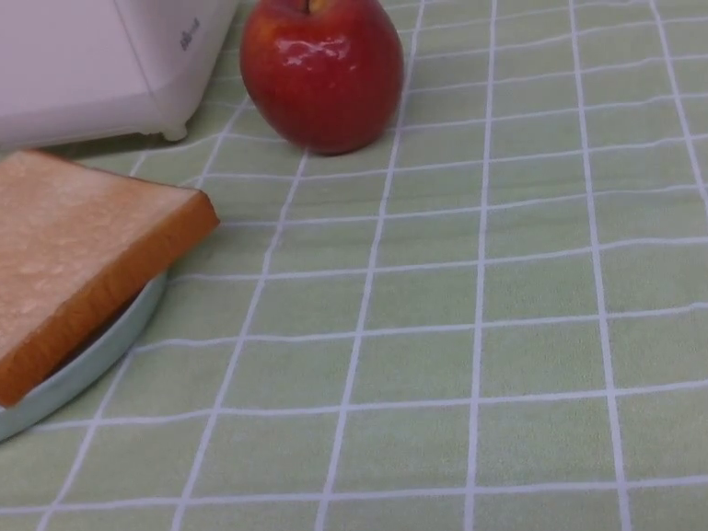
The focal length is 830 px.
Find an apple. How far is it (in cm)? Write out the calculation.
Pixel: (322, 70)
Edge pixels: (242, 77), (404, 77)
Apparent size = 404 - 242 = 162 px
Actual size ≈ 7.8 cm
Depth = focal length · actual size / apparent size = 830 · 7.8 / 162 = 40.0 cm
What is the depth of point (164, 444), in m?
0.30
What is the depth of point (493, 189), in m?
0.39
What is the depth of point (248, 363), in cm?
32.7
